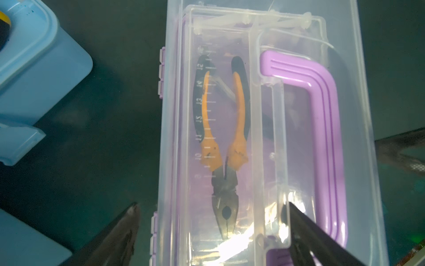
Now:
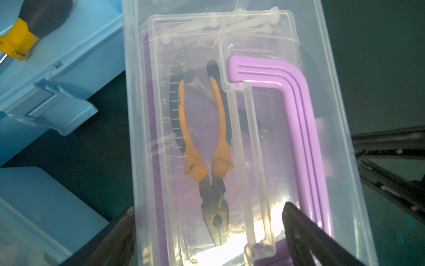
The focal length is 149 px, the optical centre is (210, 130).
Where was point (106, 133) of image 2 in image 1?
[59, 157]
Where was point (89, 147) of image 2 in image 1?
[41, 174]
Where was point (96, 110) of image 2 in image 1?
[44, 135]
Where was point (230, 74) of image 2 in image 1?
moved
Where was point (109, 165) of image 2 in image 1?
[64, 190]
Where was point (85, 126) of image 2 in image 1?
[36, 153]
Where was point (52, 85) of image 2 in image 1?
out of view
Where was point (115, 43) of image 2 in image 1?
[47, 66]
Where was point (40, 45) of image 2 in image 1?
out of view
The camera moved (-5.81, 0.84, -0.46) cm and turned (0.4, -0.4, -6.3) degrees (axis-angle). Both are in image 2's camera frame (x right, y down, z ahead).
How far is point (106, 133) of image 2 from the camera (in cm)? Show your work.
In image 1: (59, 157)
Lens distortion: small
Without the rotation = (59, 157) rotated by (-0.4, 0.4, 6.3) degrees = (59, 141)
Parallax in x = 59 - 106 = -47 px
Pixels from centre = 59 - 210 = -151 px
Depth = (focal length * move right - pixels from centre * move ahead) / parallax = (149 * (-5.81) - (-151) * (-0.46)) / (-47) = (-865.69 - 69.46) / (-47) = -935.15 / (-47) = 19.9 cm
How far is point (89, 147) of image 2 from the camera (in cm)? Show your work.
In image 1: (41, 174)
Lens distortion: small
Without the rotation = (41, 174) rotated by (-0.4, 0.4, 6.3) degrees = (39, 156)
Parallax in x = 39 - 89 = -50 px
Pixels from centre = 39 - 210 = -171 px
Depth = (focal length * move right - pixels from centre * move ahead) / parallax = (149 * (-5.81) - (-171) * (-0.46)) / (-50) = (-865.69 - 78.66) / (-50) = -944.35 / (-50) = 18.9 cm
